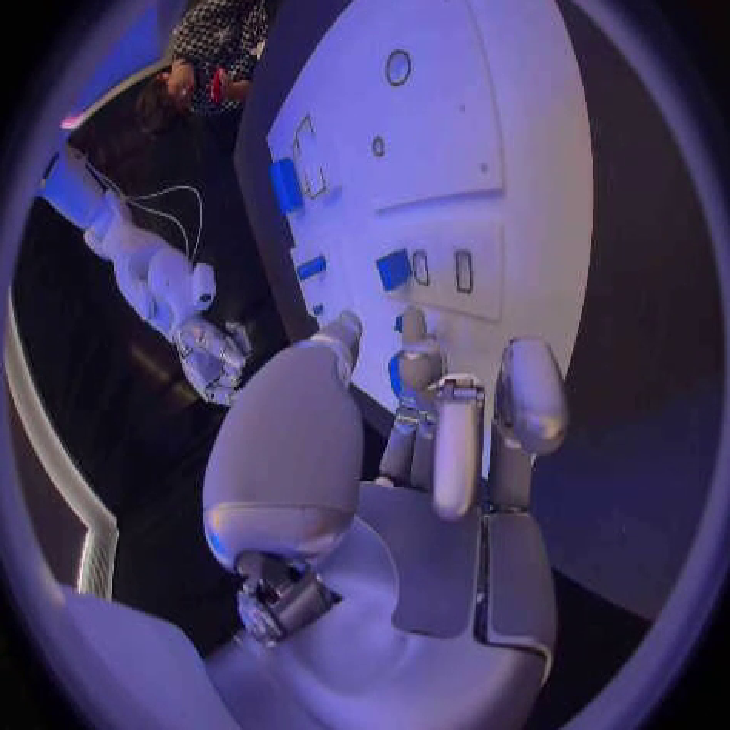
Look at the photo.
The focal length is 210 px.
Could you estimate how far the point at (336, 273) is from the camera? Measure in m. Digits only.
0.25
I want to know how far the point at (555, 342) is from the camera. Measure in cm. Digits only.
10
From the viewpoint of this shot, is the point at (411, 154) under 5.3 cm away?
no
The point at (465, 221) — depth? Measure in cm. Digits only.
11
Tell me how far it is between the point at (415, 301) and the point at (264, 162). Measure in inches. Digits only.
15
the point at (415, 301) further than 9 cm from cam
yes
